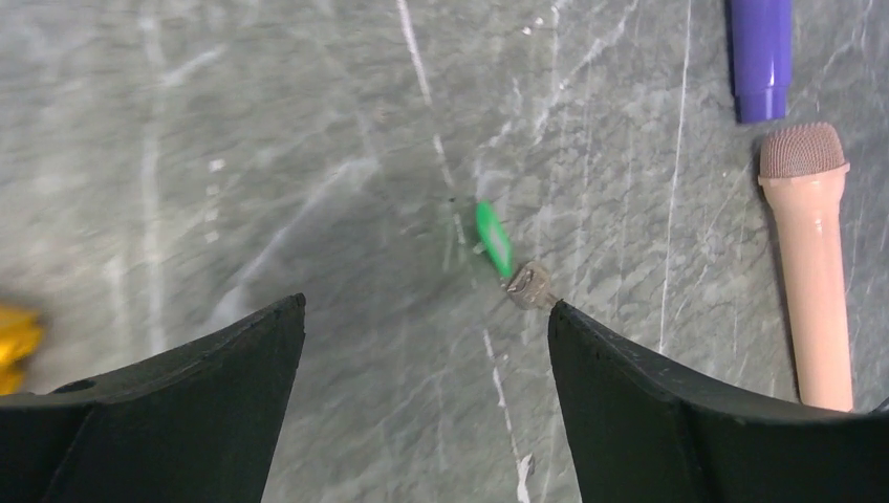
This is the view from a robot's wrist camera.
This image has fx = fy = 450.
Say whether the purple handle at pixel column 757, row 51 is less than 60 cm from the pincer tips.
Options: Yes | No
Yes
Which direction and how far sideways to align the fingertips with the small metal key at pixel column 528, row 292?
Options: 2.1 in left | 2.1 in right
2.1 in right
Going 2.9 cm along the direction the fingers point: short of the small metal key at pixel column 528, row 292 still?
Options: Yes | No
Yes
